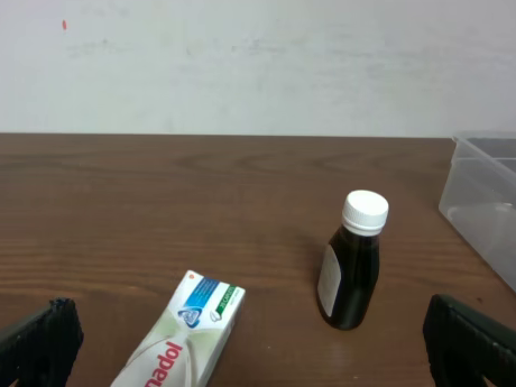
Operator: in the photo, does the dark bottle have to go down or up to get to the toothpaste box located at x=172, y=360?
Robot: down
Operator: Keeping the toothpaste box located at x=172, y=360 where it is, which way must the dark bottle be moved to reach it, right or left?
Robot: left
Operator: Would the dark bottle turn out too wide for fingers spreading to 20 mm? Write 1 for yes and 0 for no.
Robot: 1
